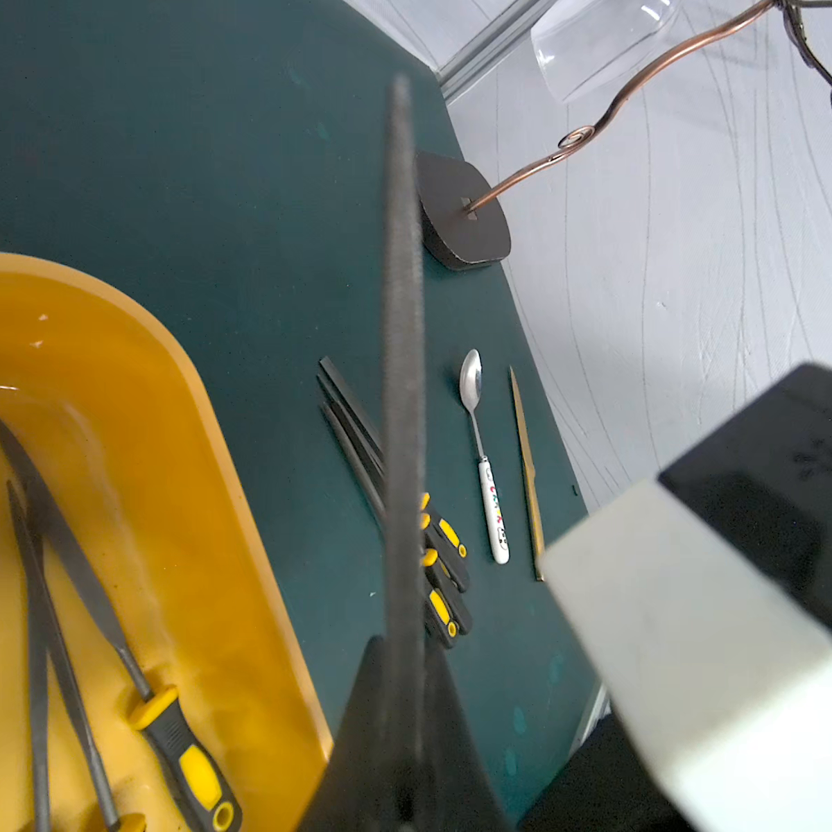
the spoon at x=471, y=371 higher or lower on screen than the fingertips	higher
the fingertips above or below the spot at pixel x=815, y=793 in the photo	above
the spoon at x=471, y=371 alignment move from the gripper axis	right by 5.7 cm, down by 7.8 cm
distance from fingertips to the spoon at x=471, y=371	34.1 cm
